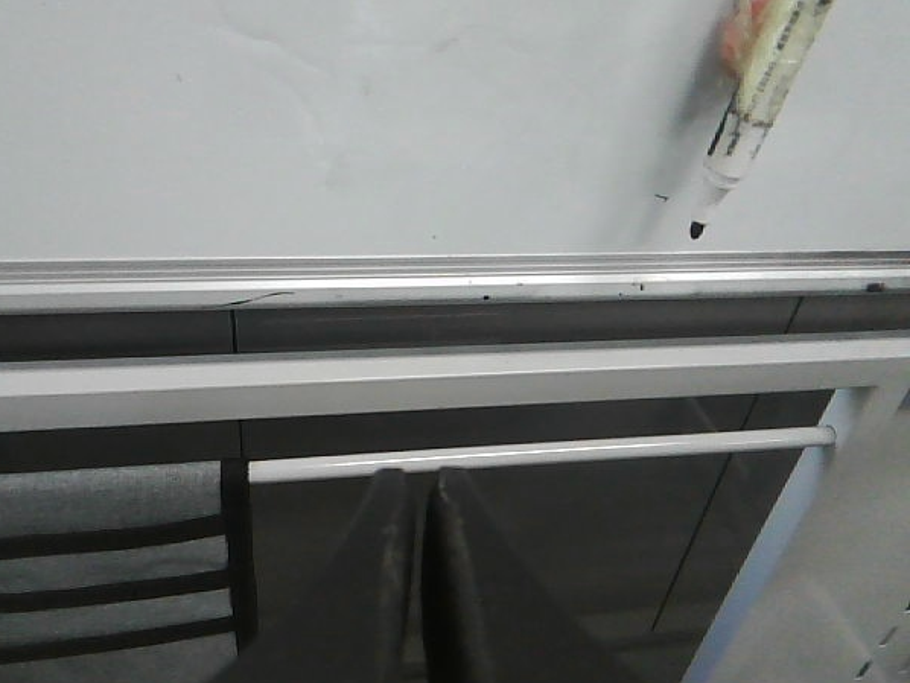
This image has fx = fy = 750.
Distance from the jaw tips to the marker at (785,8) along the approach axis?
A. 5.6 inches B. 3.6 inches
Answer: A
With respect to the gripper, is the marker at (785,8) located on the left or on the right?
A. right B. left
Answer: A
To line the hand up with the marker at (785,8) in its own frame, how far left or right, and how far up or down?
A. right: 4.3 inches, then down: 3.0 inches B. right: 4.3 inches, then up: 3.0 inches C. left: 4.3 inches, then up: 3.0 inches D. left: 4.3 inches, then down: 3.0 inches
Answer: B
